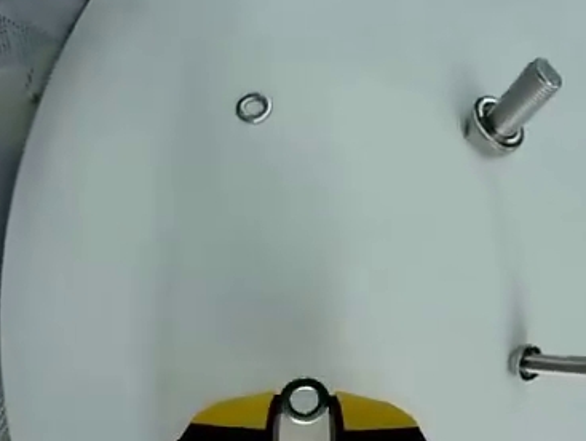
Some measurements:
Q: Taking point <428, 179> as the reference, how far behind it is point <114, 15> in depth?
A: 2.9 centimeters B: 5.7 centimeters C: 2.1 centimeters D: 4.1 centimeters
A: D
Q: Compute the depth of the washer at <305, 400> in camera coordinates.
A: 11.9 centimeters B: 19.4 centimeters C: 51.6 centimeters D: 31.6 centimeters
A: A
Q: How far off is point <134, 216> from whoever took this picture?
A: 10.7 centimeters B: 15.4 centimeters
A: B
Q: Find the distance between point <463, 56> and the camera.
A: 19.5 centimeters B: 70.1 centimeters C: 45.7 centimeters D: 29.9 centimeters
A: A
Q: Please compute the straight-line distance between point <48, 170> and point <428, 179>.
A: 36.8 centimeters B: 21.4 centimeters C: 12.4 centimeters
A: B
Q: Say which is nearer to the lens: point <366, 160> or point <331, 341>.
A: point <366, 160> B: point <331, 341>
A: B
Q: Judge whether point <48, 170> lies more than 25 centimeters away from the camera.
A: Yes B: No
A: B
